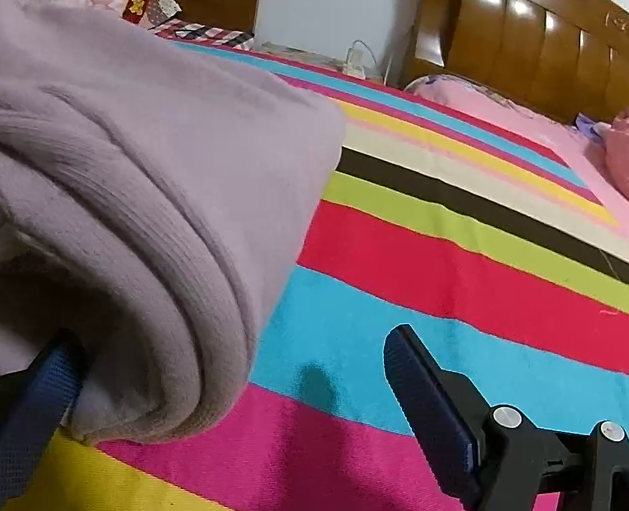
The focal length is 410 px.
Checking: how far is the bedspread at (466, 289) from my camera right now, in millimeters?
202 mm
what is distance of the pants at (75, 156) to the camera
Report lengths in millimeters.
70 mm
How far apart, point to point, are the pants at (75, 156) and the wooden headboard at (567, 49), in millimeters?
1724 mm
